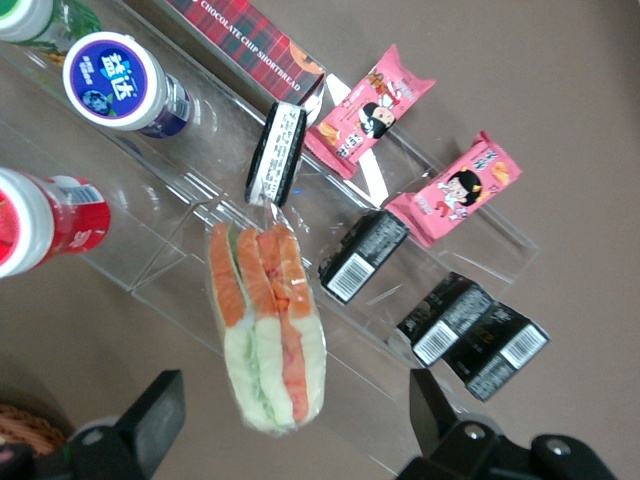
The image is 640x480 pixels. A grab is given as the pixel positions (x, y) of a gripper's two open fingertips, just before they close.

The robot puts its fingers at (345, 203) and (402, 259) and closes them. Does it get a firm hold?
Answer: Yes

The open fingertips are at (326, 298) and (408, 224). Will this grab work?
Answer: No

